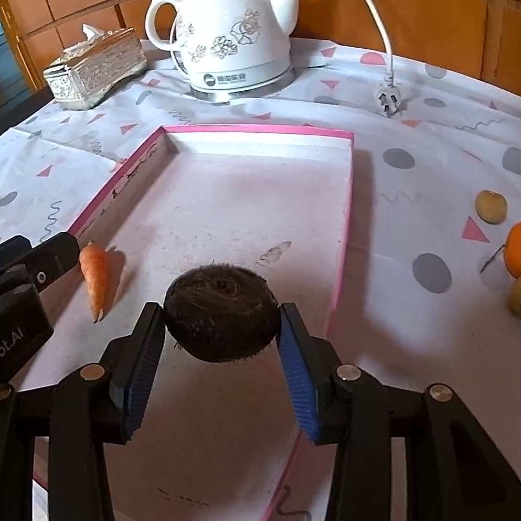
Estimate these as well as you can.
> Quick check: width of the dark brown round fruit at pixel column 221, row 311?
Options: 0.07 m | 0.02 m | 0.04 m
0.04 m
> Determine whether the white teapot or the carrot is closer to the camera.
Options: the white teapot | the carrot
the carrot
